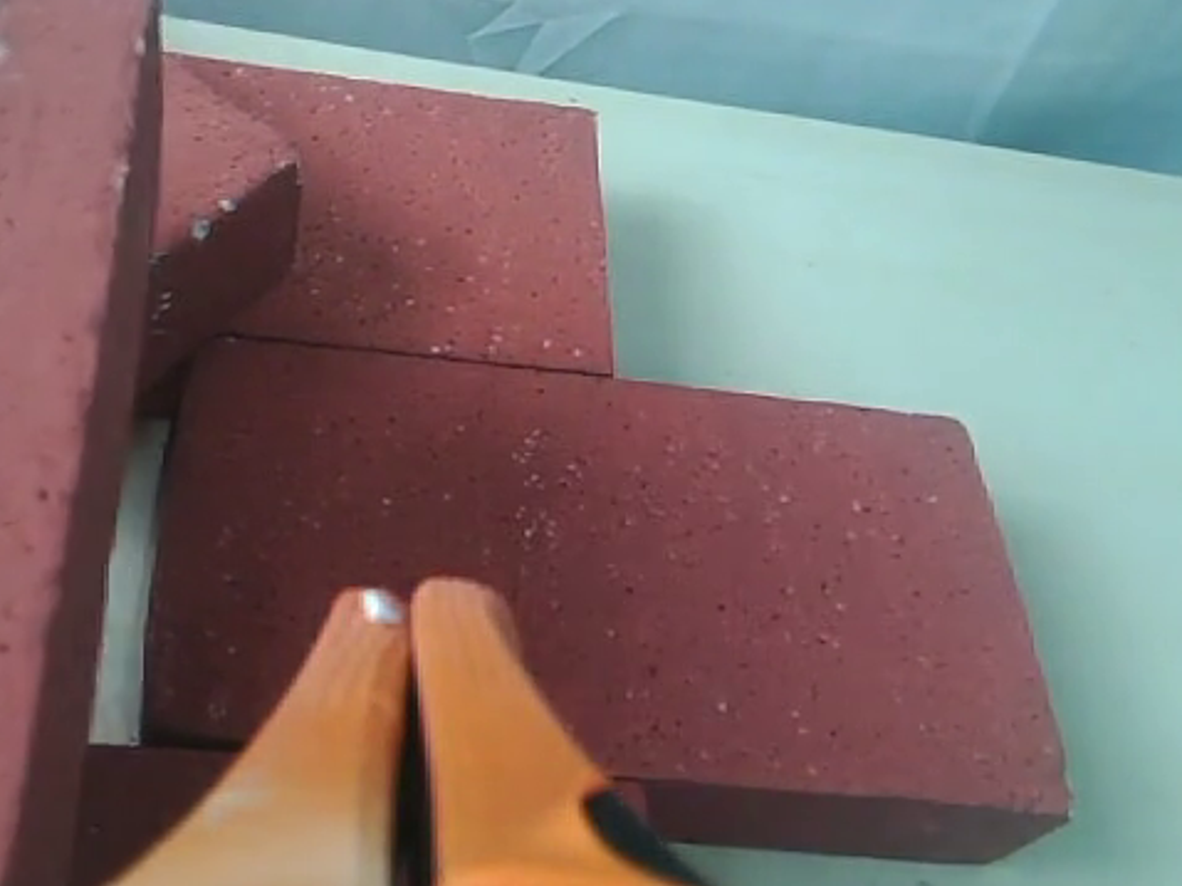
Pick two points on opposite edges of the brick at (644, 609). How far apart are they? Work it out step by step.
True span ≈ 23.7 cm
Edge pixels: (158, 554), (1035, 654)
Span in pixels = sqrt((1035 - 158)^2 + (654 - 554)^2) = 883 px
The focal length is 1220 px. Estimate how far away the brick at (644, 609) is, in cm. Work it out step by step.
Depth = focal length * true span / span in pixels = 1220 * 23.7 / 883 = 32.7 cm
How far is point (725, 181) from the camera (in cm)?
50.6
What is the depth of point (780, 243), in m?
0.489
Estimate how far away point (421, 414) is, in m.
0.352
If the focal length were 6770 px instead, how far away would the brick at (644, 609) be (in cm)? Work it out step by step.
Depth = focal length * true span / span in pixels = 6770 * 23.7 / 883 = 181.7 cm
